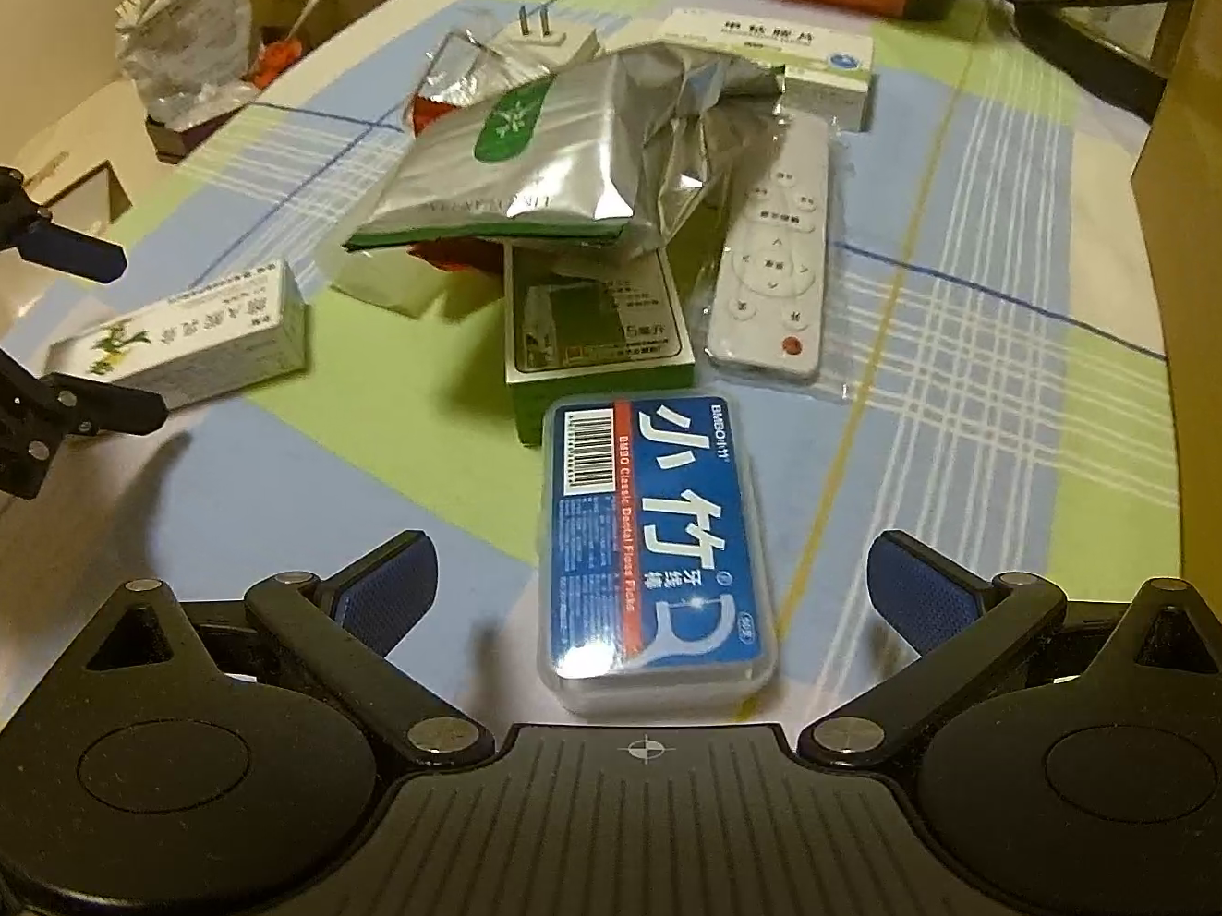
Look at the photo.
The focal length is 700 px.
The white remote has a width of 4 centimetres.
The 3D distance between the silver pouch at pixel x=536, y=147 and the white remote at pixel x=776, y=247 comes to 11 centimetres.
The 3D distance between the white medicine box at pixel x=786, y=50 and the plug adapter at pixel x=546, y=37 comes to 13 centimetres.
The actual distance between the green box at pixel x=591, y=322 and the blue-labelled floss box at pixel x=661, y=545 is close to 8 centimetres.
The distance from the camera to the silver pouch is 18 centimetres.
